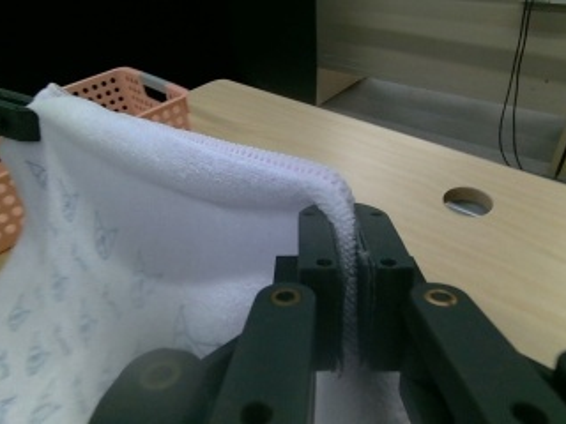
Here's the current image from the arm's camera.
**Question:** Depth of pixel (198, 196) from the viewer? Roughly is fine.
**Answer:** 7 inches.

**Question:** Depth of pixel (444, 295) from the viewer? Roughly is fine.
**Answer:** 3 inches.

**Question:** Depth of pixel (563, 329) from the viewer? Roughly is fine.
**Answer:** 11 inches.

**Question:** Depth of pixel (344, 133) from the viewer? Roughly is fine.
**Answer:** 21 inches.

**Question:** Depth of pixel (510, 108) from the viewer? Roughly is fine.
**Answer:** 63 inches.

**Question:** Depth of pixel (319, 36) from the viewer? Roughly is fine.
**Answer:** 66 inches.

